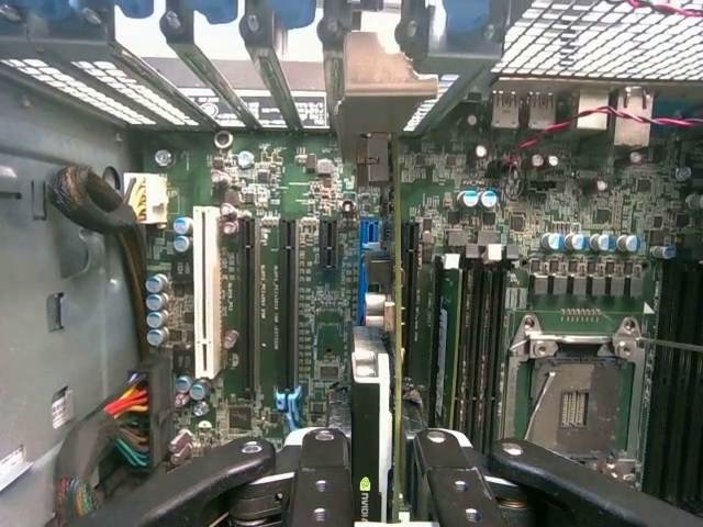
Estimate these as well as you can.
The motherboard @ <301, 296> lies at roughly 22.8 cm from the camera.
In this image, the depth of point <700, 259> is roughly 21.3 cm.
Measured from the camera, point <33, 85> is 14.0 cm away.
